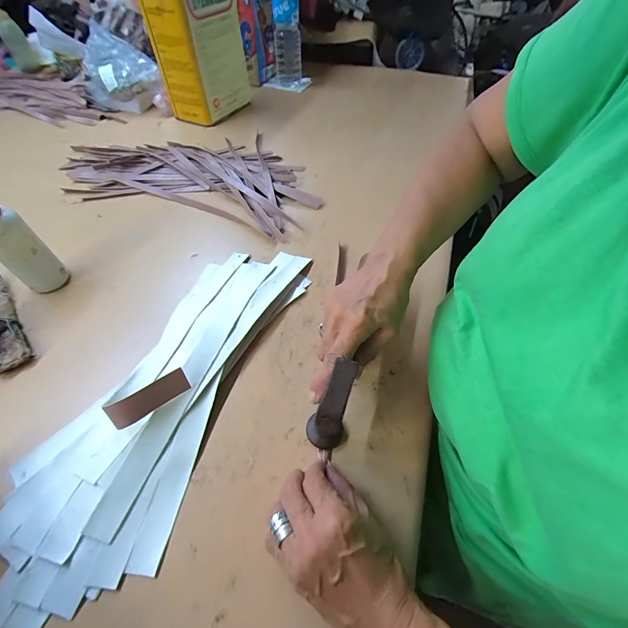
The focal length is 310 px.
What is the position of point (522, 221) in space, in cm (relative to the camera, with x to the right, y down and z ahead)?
(13.5, -5.9, 19.9)

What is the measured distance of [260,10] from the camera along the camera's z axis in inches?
26.51

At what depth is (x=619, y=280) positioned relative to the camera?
148 millimetres

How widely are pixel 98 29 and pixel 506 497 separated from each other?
1.00 m

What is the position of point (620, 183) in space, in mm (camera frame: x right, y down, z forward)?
(155, -65, 155)

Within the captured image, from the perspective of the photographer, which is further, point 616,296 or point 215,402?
point 215,402

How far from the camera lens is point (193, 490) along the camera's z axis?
260 millimetres

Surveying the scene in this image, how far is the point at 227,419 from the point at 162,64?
2.183 feet

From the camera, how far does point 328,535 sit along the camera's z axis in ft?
0.63

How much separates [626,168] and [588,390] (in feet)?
0.37

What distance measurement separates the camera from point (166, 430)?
0.28 meters

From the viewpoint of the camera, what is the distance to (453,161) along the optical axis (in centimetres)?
29.8

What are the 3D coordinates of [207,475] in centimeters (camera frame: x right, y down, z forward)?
(-9.1, 13.9, 26.7)

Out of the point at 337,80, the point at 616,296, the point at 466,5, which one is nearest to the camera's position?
the point at 616,296

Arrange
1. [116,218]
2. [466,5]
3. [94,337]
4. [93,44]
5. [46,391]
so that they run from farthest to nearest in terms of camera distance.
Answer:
[466,5], [93,44], [116,218], [94,337], [46,391]

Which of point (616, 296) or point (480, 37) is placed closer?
point (616, 296)

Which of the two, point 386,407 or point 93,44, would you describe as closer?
point 386,407

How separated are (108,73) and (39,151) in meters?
0.20

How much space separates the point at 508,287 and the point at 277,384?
22.1cm

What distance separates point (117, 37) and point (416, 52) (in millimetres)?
719

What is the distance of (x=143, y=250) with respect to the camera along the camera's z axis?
439 mm

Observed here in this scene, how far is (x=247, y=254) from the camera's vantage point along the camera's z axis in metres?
0.43

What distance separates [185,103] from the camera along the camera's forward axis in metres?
0.62
